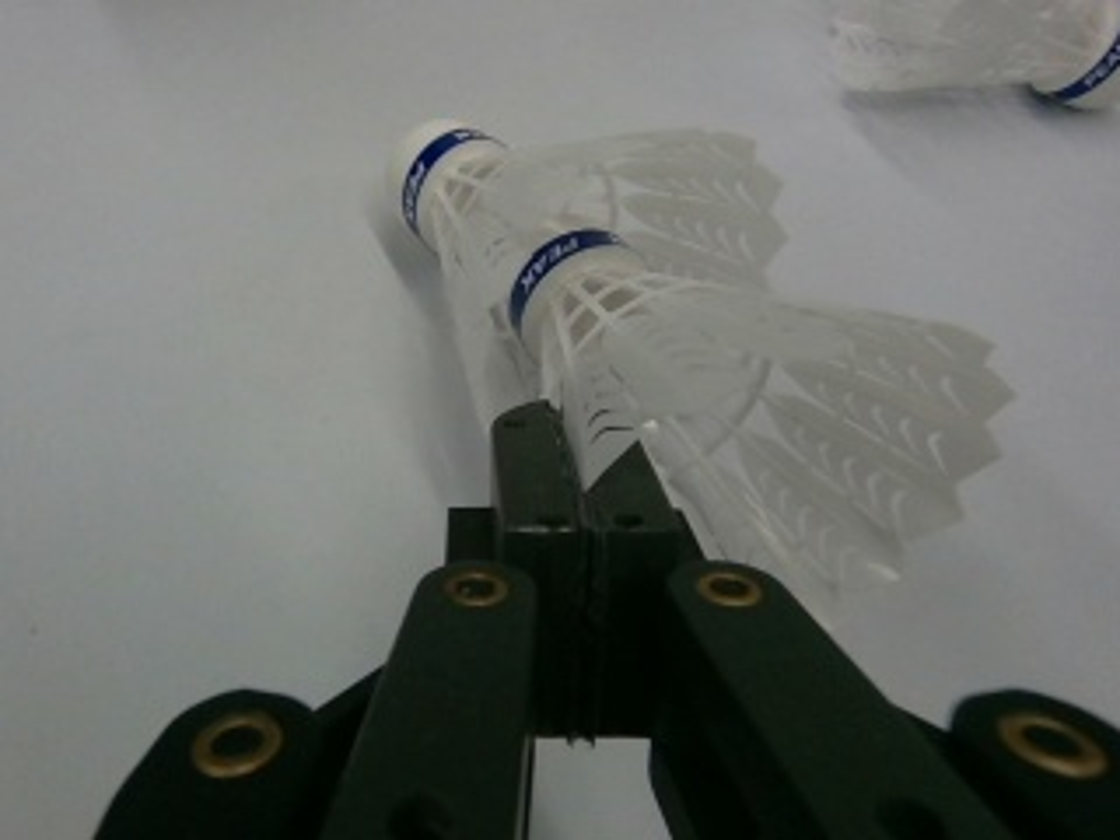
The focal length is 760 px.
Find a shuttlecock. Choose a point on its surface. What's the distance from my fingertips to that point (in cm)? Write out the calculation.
Where the fingertips would meet: pixel (548, 463), depth: about 11.2 cm
Shuttlecock: pixel (624, 316), depth: about 10.1 cm
Ahead = object depth - fingertip depth = 10.1 - 11.2 = -1.1 cm
Right of the fingertips: about 0.9 cm
Down from the fingertips: about -2.0 cm
Distance = sqrt(ahead^2 + right^2 + down^2) = sqrt((-1.1)^2 + 0.9^2 + (-2.0)^2) = 2.5 cm
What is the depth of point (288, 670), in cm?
12.2
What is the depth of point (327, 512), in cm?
13.7
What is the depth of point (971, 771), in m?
0.06
